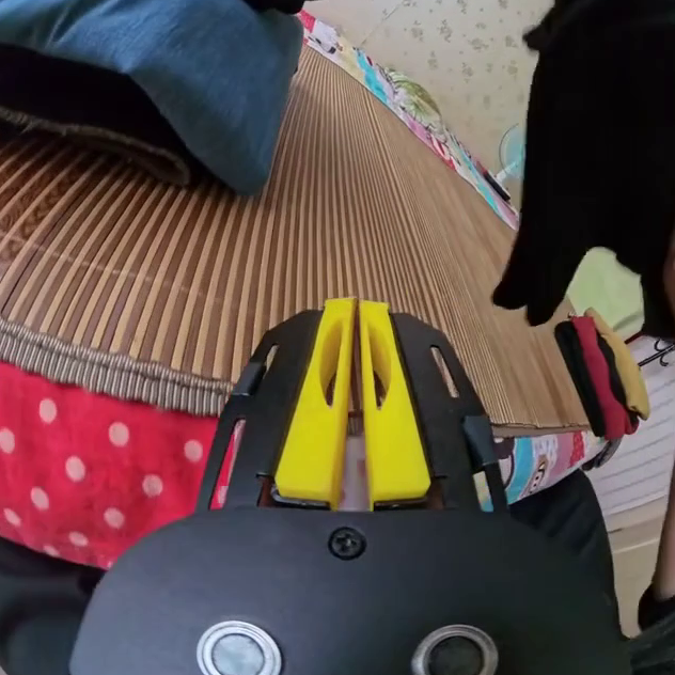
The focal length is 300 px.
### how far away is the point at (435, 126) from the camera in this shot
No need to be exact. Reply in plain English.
The point at (435, 126) lies at roughly 105 cm from the camera.

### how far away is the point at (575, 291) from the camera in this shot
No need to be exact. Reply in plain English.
Judging by eye, the point at (575, 291) is 185 cm from the camera.

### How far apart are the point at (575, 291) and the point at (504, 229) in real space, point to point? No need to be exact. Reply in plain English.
Measured in 3D, the distance from the point at (575, 291) to the point at (504, 229) is 153 cm.

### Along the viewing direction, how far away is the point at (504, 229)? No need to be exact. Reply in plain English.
The point at (504, 229) lies at roughly 94 cm from the camera.

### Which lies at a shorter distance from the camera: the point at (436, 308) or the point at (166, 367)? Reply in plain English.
From the camera's viewpoint, the closer of the point at (436, 308) and the point at (166, 367) is the point at (166, 367).

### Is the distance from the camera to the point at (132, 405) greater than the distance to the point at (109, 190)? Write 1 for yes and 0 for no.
0

